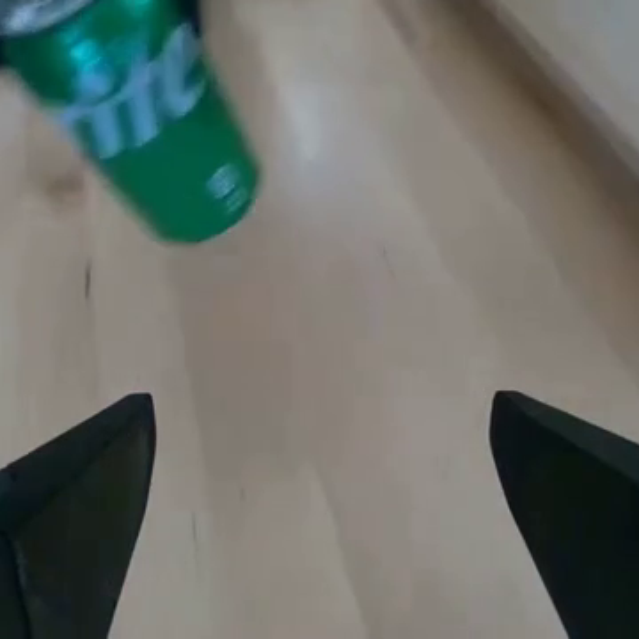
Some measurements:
**Does the green Sprite can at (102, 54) appear on the left or right relative to the tool tip?**
left

**Please report the distance between the lens and the green Sprite can. (in cm) A rough figure will do.**
18

**Am I supposed to move up or down in my camera frame to point at the green Sprite can?**
up

